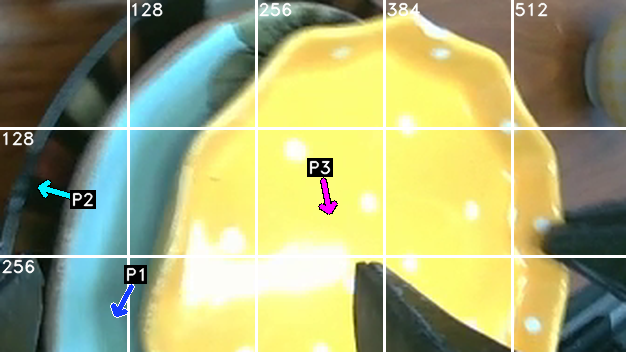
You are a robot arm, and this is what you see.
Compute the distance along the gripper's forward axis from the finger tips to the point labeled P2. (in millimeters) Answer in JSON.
{"result_mm": 44}
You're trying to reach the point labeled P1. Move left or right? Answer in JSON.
{"result": "left"}
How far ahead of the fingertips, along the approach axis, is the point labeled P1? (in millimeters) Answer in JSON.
{"result_mm": 22}
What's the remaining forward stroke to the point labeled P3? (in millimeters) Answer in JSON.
{"result_mm": 73}
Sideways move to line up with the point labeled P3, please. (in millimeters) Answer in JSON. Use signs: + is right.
{"right_mm": 41}
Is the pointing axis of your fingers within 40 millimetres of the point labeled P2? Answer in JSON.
{"result": false}
